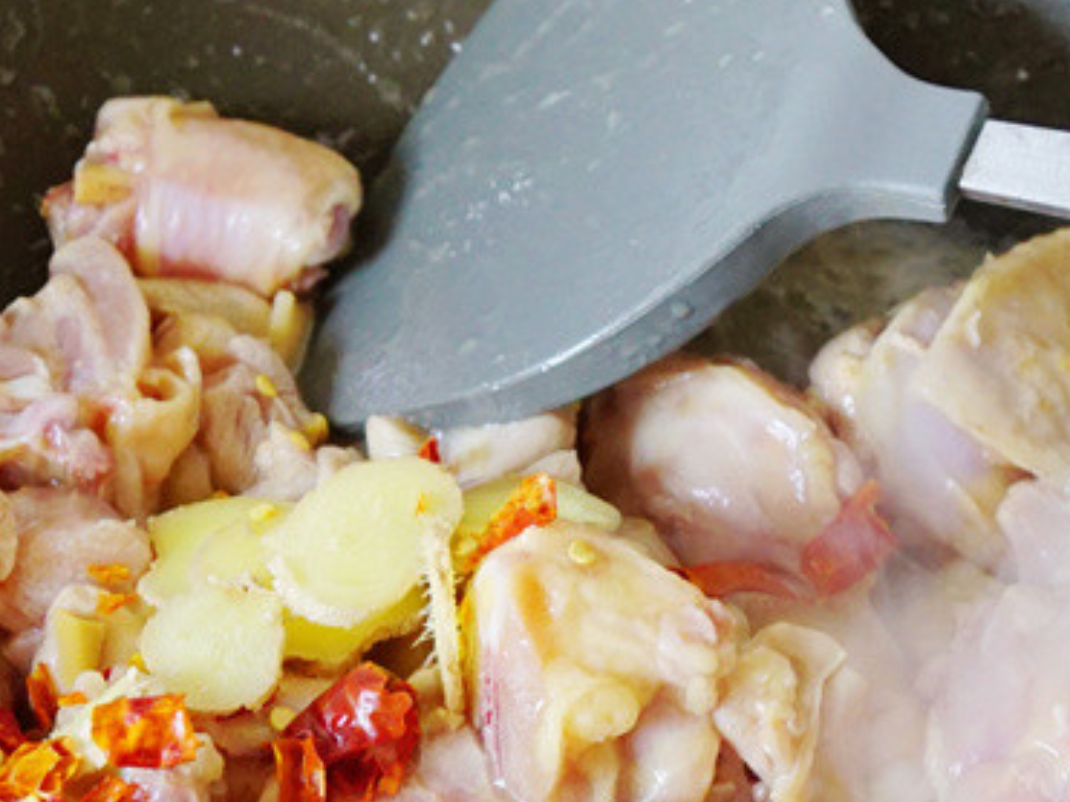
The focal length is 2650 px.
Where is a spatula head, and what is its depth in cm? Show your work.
Location: (618, 177)
Opposite edges: (307, 364), (860, 36)
Size in the image = √((860 - 307)² + (364 - 36)²) = 643 px
Real size ≈ 9.0 cm
Depth = focal length × real size / size in the image = 2650 × 9.0 / 643 = 37.1 cm
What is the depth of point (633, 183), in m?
0.367
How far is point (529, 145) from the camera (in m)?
0.375
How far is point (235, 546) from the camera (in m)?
0.349
